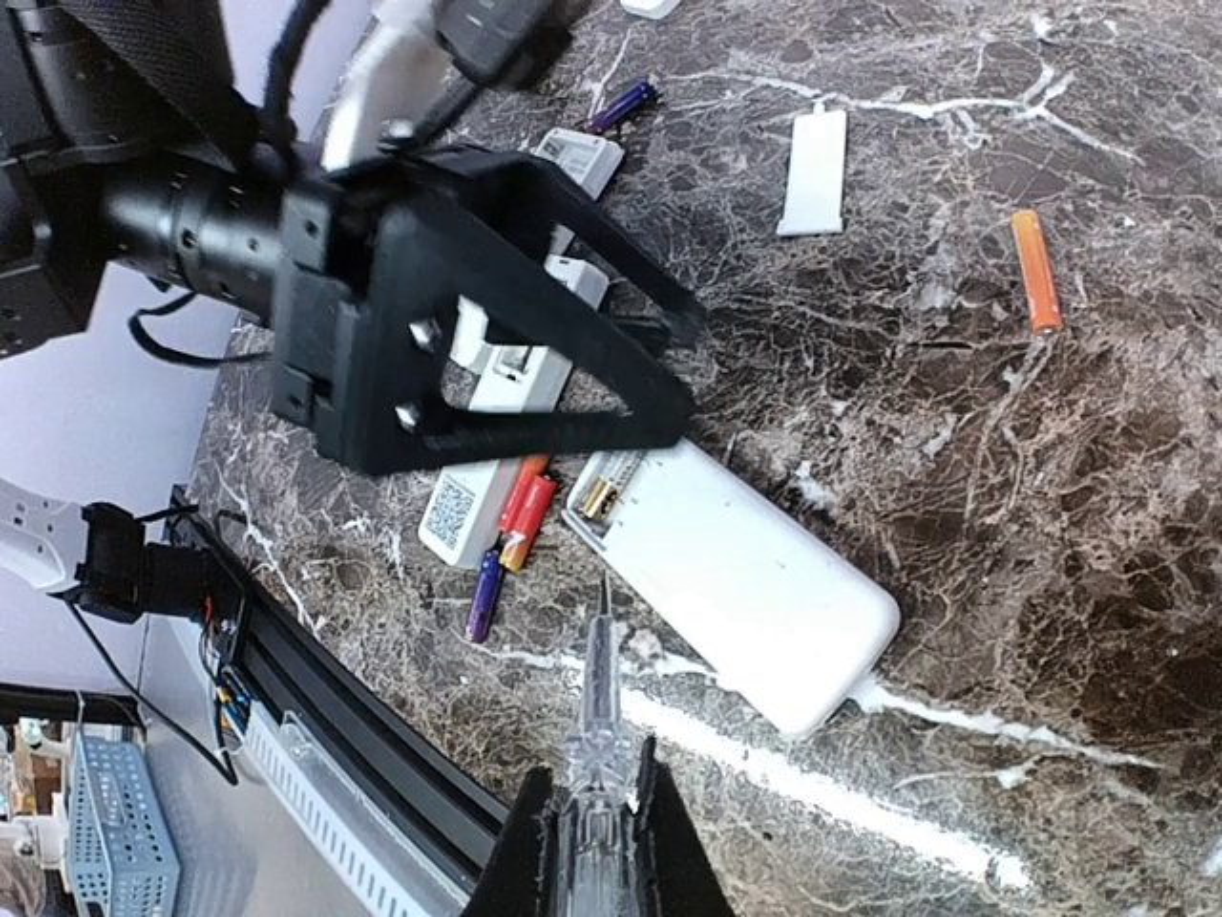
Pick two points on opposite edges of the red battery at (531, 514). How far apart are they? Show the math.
Actual size ≈ 4.4 cm
Endpoints: (506, 569), (548, 479)
Size in pixels = √((548 - 506)² + (569 - 479)²) = 99 px
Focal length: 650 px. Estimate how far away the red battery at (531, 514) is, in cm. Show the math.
Distance = focal length · actual size / size in pixels = 650 · 4.4 / 99 = 28.9 cm
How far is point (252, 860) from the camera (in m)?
0.394
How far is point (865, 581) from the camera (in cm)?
18.1
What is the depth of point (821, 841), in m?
0.181
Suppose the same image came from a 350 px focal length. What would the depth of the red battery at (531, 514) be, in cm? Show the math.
Distance = focal length · actual size / size in pixels = 350 · 4.4 / 99 = 15.6 cm
